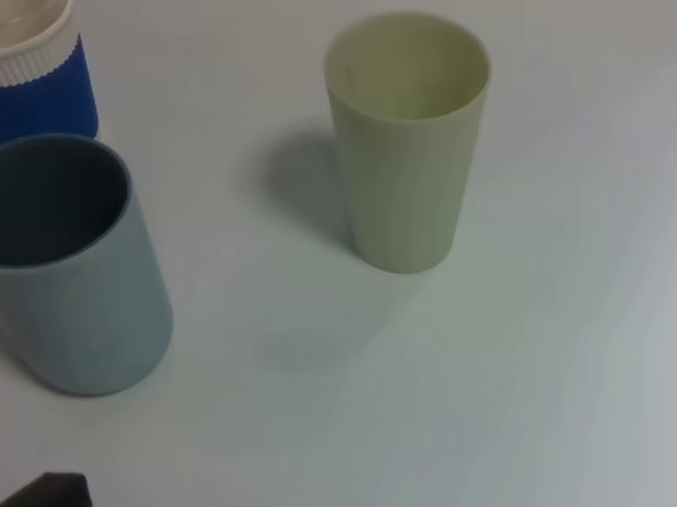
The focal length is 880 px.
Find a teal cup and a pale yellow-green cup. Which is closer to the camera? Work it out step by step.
Teal cup: pixel (66, 266), depth ≈ 31.8 cm
Pale yellow-green cup: pixel (405, 140), depth ≈ 35.9 cm
Compare the depths: 31.8 < 35.9
Closer to the camera: teal cup
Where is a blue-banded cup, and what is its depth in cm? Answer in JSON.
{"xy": [22, 62], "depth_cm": 41.3}
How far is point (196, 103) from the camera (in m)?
0.516
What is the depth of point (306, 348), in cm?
41.5
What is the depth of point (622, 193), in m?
0.487
